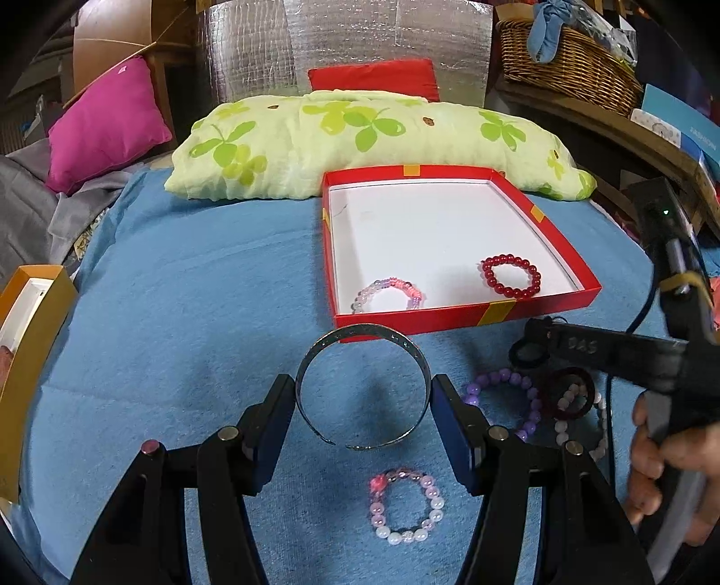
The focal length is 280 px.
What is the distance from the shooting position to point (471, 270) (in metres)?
0.248

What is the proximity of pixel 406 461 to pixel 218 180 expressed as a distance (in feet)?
1.307

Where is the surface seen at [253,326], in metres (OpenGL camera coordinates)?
(-0.088, -0.014, -0.215)

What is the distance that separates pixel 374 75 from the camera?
2.104 ft

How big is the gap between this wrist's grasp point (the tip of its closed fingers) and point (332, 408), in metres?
0.052

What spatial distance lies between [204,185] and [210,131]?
105 mm

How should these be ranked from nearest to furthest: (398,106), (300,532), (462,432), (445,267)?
(462,432)
(300,532)
(445,267)
(398,106)

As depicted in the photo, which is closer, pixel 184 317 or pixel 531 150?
pixel 184 317

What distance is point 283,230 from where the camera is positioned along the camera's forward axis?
1.021ft

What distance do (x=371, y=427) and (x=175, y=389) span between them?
151 millimetres

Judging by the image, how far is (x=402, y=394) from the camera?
0.175m

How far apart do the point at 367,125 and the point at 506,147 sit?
22.4 centimetres

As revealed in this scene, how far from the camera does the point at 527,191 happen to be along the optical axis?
1.348 feet

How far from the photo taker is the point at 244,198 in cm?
37.1

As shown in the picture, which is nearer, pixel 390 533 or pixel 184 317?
pixel 390 533

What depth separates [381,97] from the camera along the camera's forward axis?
0.565 m

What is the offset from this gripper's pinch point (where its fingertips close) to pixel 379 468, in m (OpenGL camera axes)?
(0.012, -0.059, -0.012)

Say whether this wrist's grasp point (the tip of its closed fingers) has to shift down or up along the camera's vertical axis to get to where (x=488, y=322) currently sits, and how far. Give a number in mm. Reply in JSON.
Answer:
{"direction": "up", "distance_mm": 24}

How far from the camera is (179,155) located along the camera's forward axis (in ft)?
1.048

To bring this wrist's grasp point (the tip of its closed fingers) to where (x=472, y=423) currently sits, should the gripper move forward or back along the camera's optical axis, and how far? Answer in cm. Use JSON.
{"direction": "back", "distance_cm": 5.1}

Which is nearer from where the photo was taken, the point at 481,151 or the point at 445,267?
the point at 445,267

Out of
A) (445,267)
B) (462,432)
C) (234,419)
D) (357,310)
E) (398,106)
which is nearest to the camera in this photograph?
(462,432)

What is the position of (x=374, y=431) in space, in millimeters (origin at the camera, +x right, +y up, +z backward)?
(9, -76, -158)

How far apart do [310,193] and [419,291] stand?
0.231 meters

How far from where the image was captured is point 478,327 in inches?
8.23

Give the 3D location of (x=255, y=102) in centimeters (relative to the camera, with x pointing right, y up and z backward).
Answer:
(-19.0, 37.7, -37.5)

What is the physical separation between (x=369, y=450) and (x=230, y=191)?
380mm
